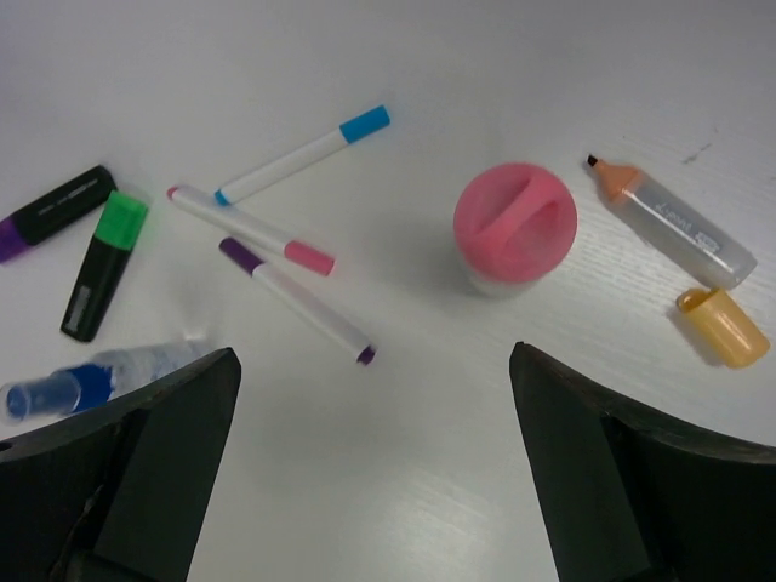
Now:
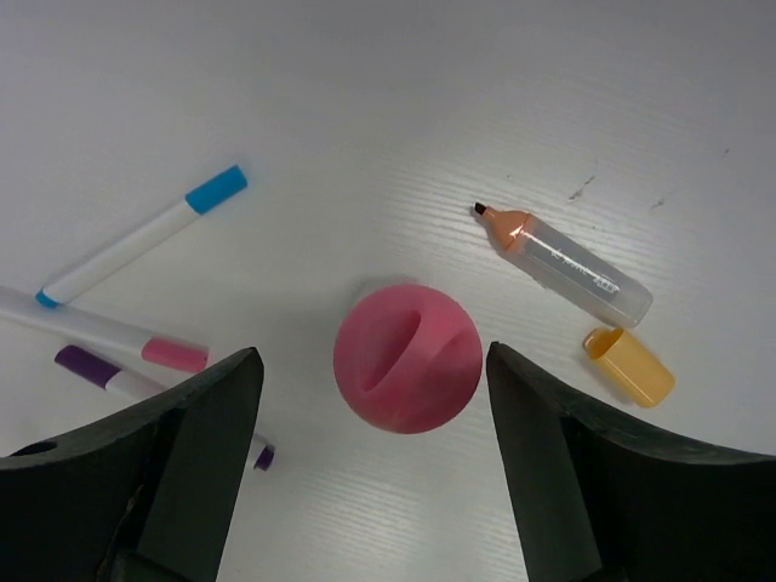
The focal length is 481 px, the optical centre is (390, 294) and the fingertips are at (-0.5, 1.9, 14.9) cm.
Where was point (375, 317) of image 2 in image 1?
[491, 183]
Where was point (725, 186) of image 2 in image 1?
out of view
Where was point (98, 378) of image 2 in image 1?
[247, 267]
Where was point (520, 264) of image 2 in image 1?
[623, 217]
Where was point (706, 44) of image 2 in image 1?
out of view
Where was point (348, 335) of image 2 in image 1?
[468, 198]
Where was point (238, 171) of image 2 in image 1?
[383, 110]
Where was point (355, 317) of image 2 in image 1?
[475, 185]
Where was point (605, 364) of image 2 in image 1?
[697, 321]
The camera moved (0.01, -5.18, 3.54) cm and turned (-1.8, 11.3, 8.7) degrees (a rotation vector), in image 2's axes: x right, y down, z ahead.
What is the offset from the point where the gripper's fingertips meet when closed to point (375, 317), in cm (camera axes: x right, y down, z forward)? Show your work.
Same point in image 1: (491, 183)
Lens distortion: small
With the camera's turn undone = (491, 183) rotated by (1.8, -11.3, -8.7) degrees = (377, 162)
Shift in y = 162 − 317 = -155 px
Pixels from centre = 162 − 294 = -132 px
Depth = (focal length × move down − pixels from centre × move ahead) ÷ shift = (481 × (-5.18) − (-132) × 3.54) ÷ (-155) = (-2491.58 − (-467.28)) ÷ (-155) = -2024.3 ÷ (-155) = 13.1 cm
Right of the camera = (x − centre x) × depth ÷ focal length = (375 − 390) × 13.1 ÷ 481 = -0.4 cm
Down from the camera = (y − centre y) × depth ÷ focal length = (317 − 294) × 13.1 ÷ 481 = 0.6 cm
From the fingertips = (right, down, depth) − fingertips = (-0.4, 0.6, 13.1) − (-0.5, 1.9, 14.9) = (0.1, -1.3, -1.8) cm
Would closing now pinch that exact spot? no
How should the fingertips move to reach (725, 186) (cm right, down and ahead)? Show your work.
Same point in image 1: out of view, so can't triangulate
Depth ≈ 25.3 cm
Right of the camera ≈ 17.9 cm
Down from the camera ≈ -5.8 cm
From the fingertips = (right, down, depth) − fingertips = (17.9, -5.8, 25.3) − (-0.5, 1.9, 14.9) = (18.4, -7.7, 10.4) cm
Would closing now pinch that exact spot? no
